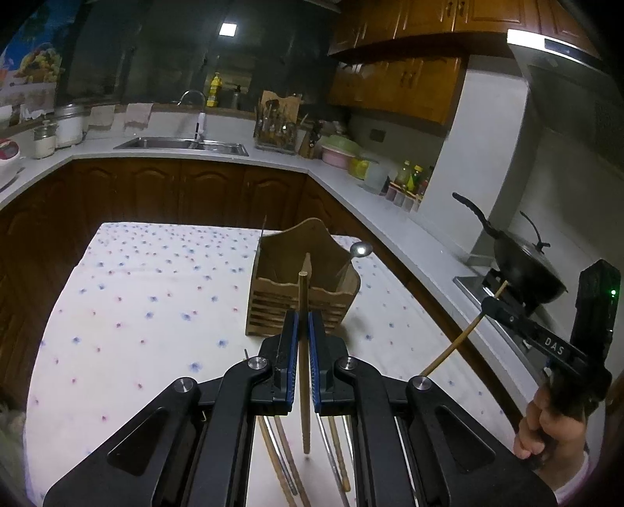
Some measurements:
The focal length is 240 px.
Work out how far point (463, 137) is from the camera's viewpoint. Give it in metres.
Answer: 0.716
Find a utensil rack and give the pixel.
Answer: (277, 128)
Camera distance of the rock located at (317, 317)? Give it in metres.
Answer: not in view
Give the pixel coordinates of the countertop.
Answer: (410, 238)
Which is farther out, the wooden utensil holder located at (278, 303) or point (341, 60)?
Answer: point (341, 60)
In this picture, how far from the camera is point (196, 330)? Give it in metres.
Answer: 0.334
